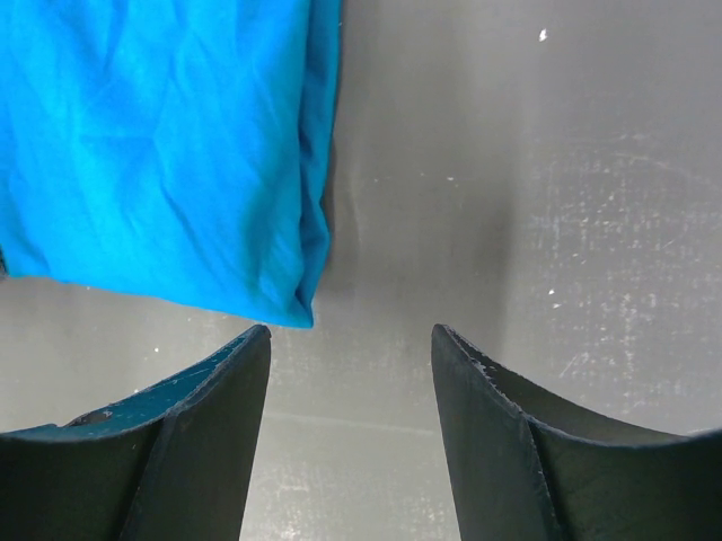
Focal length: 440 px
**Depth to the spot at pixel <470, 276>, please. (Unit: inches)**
6.4 inches

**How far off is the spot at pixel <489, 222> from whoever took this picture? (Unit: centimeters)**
15.6 centimeters

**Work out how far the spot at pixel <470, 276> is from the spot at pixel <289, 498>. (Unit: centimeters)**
13.8 centimeters

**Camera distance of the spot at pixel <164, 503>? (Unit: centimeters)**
6.7 centimeters

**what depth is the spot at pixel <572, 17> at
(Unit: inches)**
5.3 inches

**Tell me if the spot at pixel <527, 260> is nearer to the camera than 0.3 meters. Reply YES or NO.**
YES

